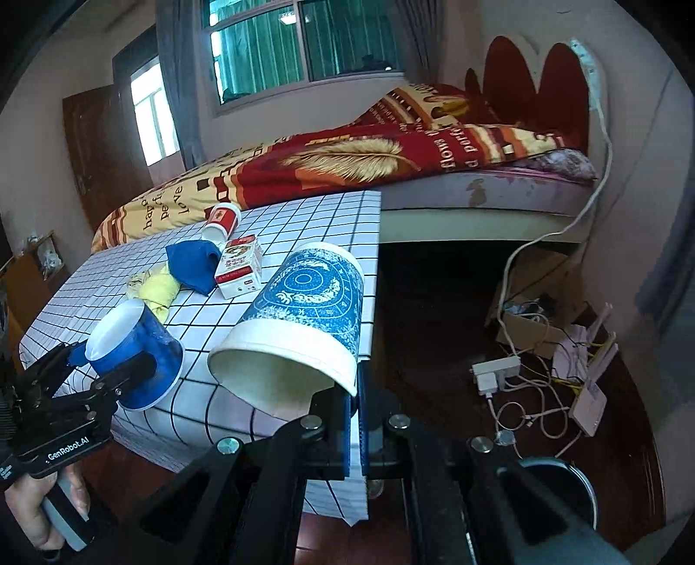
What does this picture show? A black gripper holds a blue-and-white paper cup beside a table with a checked cloth in a bedroom, while another gripper holds a second blue cup.
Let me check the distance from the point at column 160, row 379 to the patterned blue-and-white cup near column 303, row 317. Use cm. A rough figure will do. 13
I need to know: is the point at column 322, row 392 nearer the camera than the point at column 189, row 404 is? Yes.
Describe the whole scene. This is a bedroom with a bed covered in red and yellow patterned bedding, a curtained window and a brown wooden door. In front of the bed, a table with a white checked cloth holds a red-and-white cup, a small red-and-white box, and blue and yellow cloths, while two black grippers hold blue cups near its edge. On the dark floor to the right are a white router with antennas, tangled white cables and a cardboard box.
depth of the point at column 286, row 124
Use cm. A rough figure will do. 168
